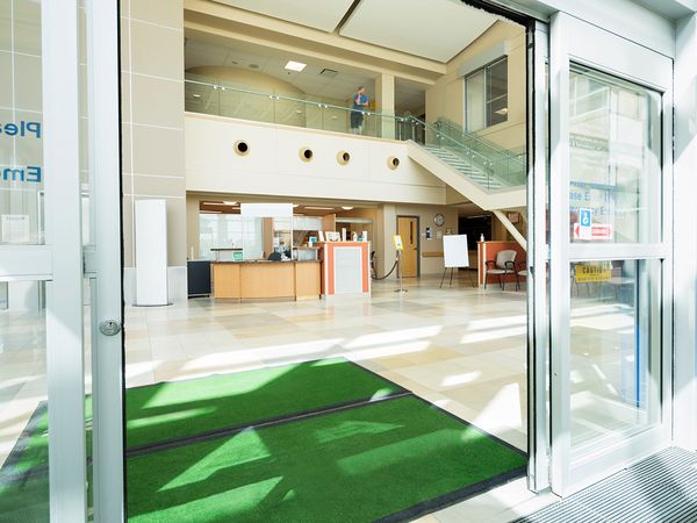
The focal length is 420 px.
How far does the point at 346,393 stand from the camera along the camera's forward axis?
341 centimetres

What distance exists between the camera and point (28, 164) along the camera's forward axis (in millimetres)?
1131

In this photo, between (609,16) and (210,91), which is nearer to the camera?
(609,16)

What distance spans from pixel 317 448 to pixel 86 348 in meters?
1.66

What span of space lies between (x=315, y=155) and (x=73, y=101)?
11882 millimetres

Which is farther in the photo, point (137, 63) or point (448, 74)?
point (448, 74)

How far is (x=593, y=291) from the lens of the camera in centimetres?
237

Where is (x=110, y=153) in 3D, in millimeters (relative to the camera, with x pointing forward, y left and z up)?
(1182, 669, 303)

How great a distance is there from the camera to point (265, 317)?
23.6ft

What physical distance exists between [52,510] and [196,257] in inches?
467

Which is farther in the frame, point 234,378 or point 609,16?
point 234,378

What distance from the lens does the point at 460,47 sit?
14.0 m

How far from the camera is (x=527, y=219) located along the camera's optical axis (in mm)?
2045

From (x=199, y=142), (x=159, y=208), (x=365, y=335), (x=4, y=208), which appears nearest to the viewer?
(x=4, y=208)

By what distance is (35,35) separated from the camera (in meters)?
1.09

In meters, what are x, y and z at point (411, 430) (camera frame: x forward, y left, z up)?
(2.70, -0.41, -1.09)

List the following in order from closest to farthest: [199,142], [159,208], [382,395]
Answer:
[382,395] < [159,208] < [199,142]

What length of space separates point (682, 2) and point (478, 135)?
484 inches

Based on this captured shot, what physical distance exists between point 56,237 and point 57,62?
0.46 metres

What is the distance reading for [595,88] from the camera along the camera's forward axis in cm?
225

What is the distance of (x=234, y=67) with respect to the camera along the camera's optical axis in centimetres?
1503

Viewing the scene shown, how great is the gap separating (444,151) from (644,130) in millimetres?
11428

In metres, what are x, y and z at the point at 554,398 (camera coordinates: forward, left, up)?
(1.98, -0.97, -0.64)
